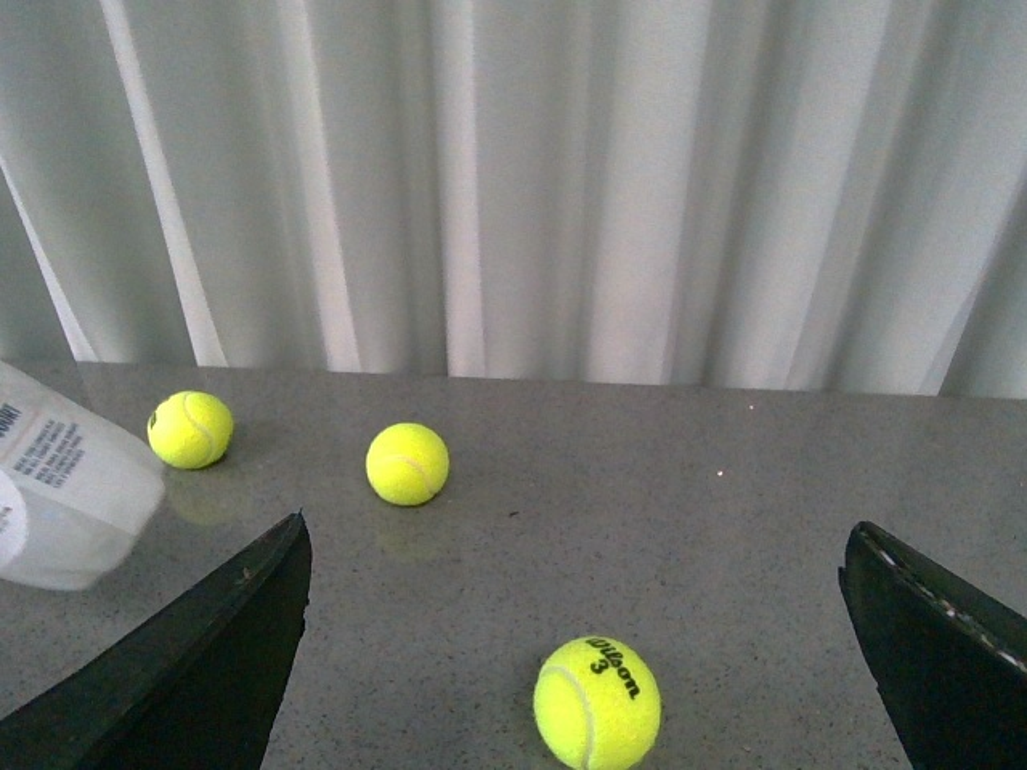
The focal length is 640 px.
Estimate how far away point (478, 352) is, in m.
0.720
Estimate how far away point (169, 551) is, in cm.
48.4
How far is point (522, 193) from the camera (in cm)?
63.2
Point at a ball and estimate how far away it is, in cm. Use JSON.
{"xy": [594, 703], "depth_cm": 31.2}
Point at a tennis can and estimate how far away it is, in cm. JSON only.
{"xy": [66, 496], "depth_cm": 34.0}
